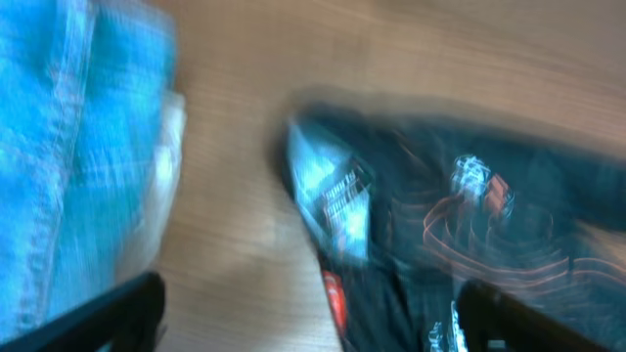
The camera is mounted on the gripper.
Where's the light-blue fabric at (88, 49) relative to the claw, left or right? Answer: left
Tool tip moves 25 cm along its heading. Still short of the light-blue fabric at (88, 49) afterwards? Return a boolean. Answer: false
